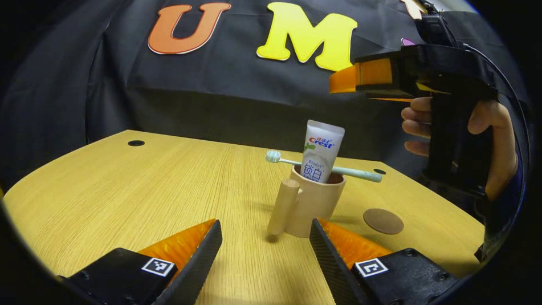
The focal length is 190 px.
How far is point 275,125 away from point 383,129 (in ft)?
1.404

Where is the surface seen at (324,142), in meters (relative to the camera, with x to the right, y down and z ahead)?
(0.054, -0.011, 0.178)

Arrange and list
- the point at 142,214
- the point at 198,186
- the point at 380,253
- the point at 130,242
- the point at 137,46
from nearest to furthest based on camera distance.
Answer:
the point at 380,253
the point at 130,242
the point at 142,214
the point at 198,186
the point at 137,46

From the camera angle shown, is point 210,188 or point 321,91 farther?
point 321,91

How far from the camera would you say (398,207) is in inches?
12.25

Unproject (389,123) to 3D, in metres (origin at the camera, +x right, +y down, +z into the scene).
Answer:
(0.467, -0.126, 0.601)

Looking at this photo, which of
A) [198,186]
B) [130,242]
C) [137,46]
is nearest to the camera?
[130,242]

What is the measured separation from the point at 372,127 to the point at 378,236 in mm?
503

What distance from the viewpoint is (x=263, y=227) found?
218 millimetres

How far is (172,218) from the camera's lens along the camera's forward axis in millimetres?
194

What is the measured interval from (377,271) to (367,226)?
0.738 ft

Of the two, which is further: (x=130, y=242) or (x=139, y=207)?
(x=139, y=207)

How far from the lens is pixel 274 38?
0.462 meters

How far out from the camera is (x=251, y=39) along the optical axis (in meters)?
0.460

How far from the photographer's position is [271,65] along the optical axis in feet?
1.604

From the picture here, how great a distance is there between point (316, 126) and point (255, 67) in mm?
409

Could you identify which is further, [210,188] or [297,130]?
[297,130]

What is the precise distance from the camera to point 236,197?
278 mm

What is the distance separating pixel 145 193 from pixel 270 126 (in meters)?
0.416

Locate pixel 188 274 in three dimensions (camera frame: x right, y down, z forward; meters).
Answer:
(-0.043, 0.073, 0.068)

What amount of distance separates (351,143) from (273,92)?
1.132 ft

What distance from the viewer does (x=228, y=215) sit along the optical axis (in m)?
0.230

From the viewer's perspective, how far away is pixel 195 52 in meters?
0.451
